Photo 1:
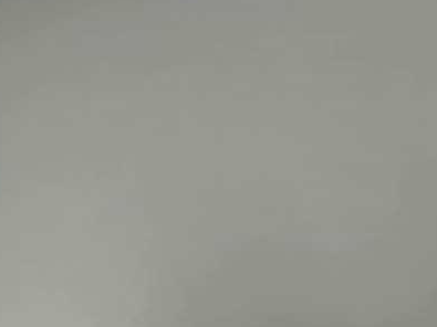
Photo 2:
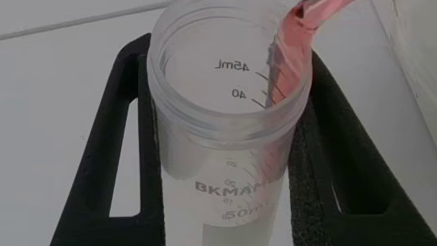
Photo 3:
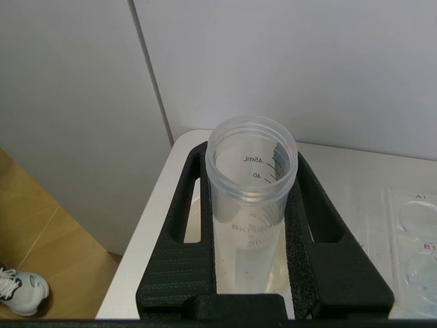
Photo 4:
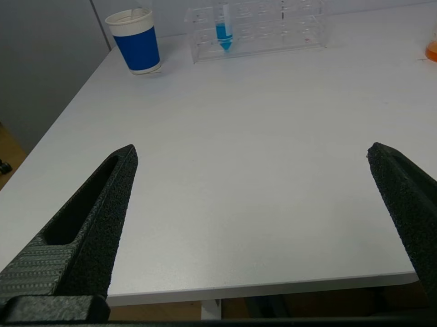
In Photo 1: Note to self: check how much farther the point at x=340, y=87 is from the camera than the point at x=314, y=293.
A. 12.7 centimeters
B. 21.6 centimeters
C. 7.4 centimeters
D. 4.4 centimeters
C
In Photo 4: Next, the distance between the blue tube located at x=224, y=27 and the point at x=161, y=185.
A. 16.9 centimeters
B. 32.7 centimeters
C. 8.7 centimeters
B
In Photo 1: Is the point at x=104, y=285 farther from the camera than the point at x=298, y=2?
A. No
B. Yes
A
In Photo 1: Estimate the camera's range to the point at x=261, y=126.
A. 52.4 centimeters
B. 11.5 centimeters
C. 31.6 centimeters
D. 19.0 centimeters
C
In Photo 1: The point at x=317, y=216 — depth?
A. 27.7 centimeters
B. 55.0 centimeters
A
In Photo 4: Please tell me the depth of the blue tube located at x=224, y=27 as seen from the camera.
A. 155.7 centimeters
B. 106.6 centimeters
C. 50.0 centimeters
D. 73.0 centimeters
C
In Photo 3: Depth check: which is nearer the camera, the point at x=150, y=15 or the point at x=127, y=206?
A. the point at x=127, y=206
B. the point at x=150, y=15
B
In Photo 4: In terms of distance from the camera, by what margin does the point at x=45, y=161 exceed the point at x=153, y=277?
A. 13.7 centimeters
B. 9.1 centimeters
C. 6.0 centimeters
A
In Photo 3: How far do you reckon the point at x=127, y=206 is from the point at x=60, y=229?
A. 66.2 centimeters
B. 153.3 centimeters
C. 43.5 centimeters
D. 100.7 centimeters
A
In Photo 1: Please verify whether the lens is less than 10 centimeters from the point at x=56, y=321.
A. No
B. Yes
A
